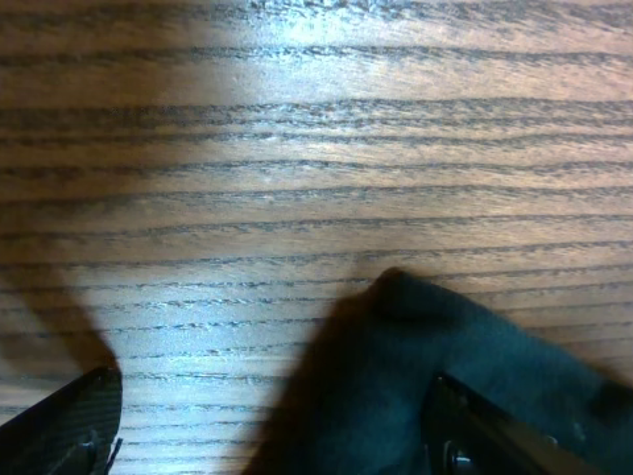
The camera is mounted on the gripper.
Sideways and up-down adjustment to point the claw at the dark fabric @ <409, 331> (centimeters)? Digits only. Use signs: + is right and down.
[+3.4, -0.4]
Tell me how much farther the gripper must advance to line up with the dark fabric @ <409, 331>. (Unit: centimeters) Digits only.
1.5
